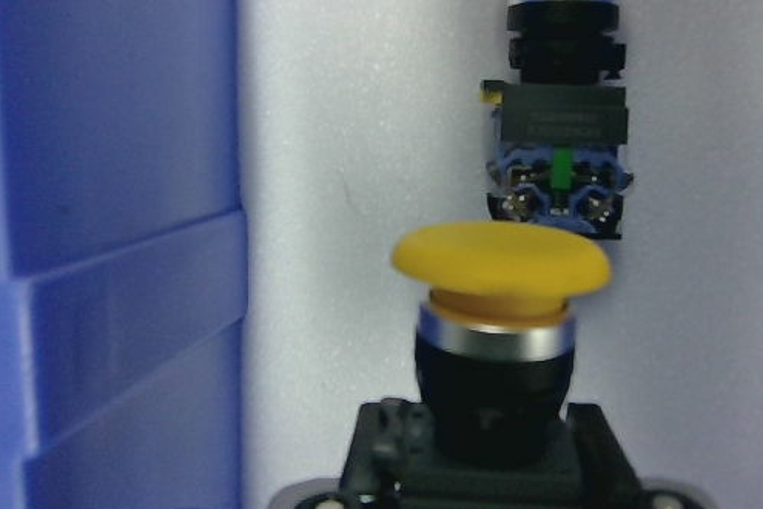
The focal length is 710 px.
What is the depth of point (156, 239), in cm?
17.5
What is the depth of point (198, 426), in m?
0.20
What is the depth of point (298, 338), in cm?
22.9
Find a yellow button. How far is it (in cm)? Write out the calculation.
Position in the image: (531, 266)
Edge pixels: (399, 270), (609, 270)
Apparent span = 609 - 399 = 210 px
Physical span ~ 4.0 cm
Depth = focal length * physical span / apparent span = 710 * 4.0 / 210 = 13.5 cm
